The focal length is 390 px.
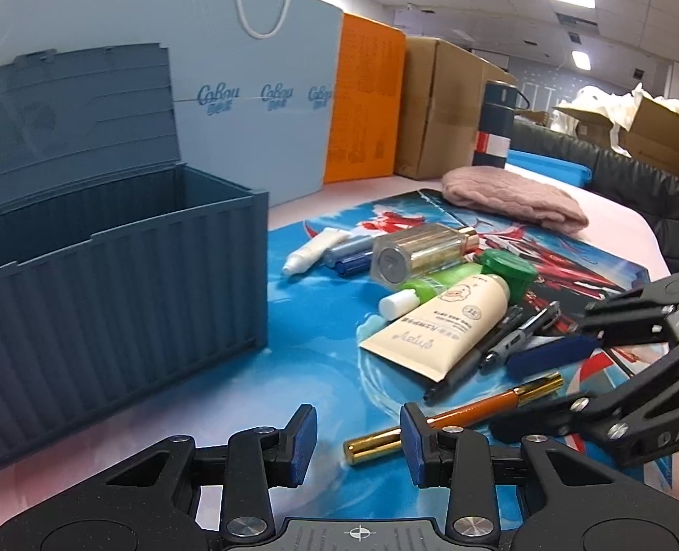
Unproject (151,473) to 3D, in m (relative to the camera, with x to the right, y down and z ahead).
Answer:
(-0.048, 0.047, 0.079)

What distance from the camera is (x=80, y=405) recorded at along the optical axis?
147 mm

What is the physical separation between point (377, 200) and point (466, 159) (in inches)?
14.33

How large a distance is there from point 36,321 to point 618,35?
17.781ft

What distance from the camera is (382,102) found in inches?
24.63

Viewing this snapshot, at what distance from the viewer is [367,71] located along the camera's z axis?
0.573 meters

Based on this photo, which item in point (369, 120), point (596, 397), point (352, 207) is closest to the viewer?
point (596, 397)

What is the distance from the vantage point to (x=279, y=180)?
468mm

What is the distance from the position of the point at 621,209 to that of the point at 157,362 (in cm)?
118.5

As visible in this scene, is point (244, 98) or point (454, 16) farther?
point (454, 16)

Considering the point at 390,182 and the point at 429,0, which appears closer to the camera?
the point at 390,182

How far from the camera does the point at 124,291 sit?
0.492 ft

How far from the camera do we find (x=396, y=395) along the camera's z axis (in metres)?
0.198

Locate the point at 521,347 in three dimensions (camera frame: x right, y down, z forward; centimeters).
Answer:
(12.5, 4.8, 24.2)

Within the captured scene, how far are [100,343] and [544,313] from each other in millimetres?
296

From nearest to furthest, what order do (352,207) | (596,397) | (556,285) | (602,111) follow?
(596,397)
(556,285)
(352,207)
(602,111)

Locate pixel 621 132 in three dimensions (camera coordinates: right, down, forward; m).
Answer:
(1.317, -0.736, 1.398)

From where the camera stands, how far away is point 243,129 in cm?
38.4

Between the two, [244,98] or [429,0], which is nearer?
[244,98]

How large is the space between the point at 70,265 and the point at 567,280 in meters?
0.427

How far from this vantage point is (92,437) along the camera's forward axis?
0.148 metres

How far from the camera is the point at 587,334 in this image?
0.186 meters

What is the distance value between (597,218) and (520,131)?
1033 mm
